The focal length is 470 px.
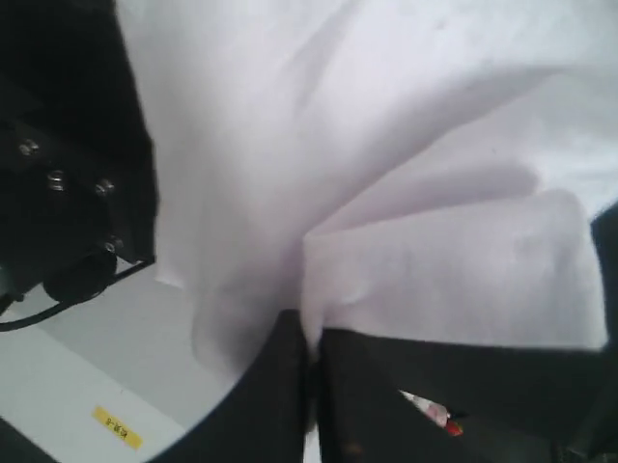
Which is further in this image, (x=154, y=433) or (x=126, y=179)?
(x=154, y=433)

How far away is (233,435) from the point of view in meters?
0.067

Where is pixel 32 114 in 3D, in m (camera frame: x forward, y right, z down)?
(0.244, -0.139, -0.050)

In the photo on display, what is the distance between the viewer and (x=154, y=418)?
40.3 cm

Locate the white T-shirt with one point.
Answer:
[415,193]

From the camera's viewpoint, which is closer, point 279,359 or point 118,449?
point 279,359

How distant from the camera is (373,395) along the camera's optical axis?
0.079 m

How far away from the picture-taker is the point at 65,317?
40.9 centimetres

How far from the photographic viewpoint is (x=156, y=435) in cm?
40.4

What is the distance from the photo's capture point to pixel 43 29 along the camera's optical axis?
233mm

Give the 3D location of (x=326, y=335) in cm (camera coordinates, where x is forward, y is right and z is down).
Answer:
(10.1, 0.4, 2.6)

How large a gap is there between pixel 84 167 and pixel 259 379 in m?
0.193

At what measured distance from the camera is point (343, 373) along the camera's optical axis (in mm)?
86

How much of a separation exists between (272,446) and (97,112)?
22.3 centimetres

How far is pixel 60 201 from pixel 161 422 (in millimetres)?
240

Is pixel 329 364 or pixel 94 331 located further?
pixel 94 331

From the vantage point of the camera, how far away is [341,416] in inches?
2.87

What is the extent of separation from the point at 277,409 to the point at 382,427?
0.016 meters
